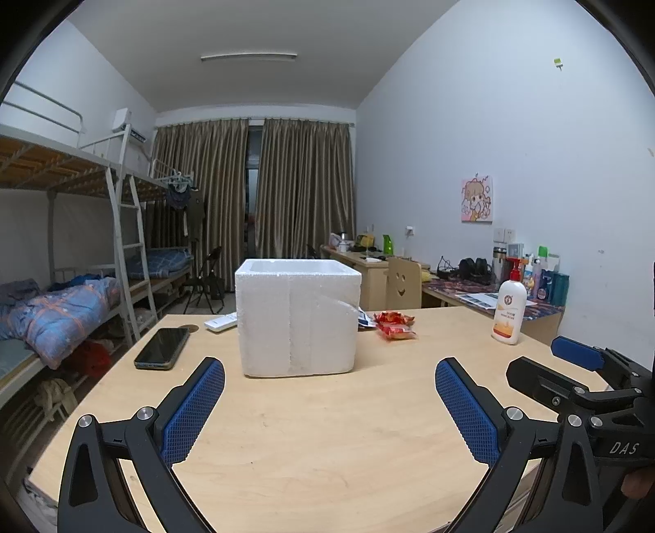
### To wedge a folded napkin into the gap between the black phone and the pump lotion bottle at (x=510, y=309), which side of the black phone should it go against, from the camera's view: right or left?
right

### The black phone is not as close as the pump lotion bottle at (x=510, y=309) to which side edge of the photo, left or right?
right

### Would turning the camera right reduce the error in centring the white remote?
no

